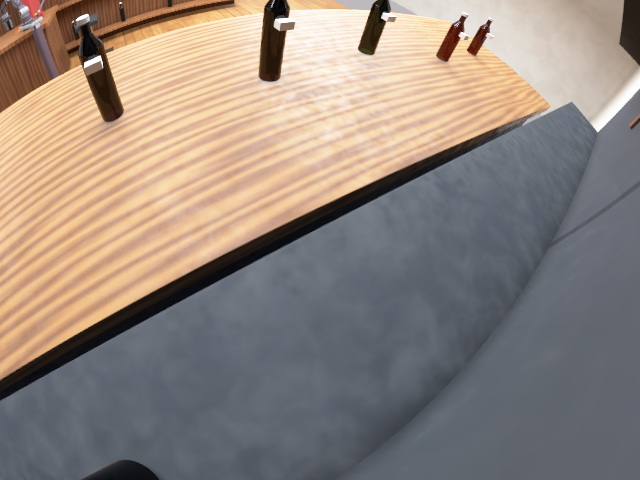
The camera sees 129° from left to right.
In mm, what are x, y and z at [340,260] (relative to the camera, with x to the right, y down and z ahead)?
(23, 23, 318)

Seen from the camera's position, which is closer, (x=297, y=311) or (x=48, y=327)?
(x=297, y=311)

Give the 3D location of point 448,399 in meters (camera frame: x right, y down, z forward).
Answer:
(0.133, 0.165, 0.240)

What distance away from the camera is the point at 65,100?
0.625m

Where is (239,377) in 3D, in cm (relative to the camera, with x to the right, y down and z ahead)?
(-7.7, 13.2, 24.2)

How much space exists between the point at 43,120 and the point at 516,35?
6128 millimetres

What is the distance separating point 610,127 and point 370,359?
1527 millimetres

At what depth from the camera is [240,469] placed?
200mm

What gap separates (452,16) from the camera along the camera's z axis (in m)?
4.017

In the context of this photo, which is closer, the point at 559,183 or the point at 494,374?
the point at 494,374

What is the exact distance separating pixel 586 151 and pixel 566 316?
1.055 metres

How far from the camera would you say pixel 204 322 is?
0.848 ft

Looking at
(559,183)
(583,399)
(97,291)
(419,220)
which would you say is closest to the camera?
(583,399)

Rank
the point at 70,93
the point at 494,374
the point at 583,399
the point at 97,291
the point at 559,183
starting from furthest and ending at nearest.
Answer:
the point at 70,93 → the point at 559,183 → the point at 97,291 → the point at 494,374 → the point at 583,399

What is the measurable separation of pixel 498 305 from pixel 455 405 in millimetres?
178

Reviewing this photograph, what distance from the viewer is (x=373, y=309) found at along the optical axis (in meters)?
0.299

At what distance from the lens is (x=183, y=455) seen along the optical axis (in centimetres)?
19.4

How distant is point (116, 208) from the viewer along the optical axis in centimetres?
51.4

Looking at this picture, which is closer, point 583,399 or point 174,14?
point 583,399

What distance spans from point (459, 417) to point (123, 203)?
0.692 metres

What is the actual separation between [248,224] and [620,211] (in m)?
0.655

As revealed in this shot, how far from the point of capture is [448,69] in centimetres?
113.6

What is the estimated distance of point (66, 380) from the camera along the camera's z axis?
7.49 inches
